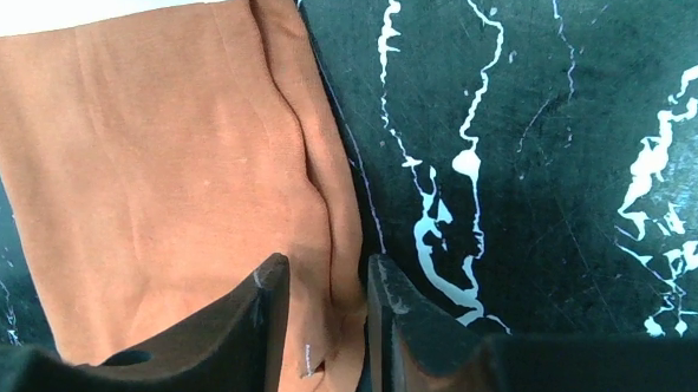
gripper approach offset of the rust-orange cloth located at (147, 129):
4.5 cm
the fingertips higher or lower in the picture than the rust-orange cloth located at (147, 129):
Lower
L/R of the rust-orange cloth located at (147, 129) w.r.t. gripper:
Left
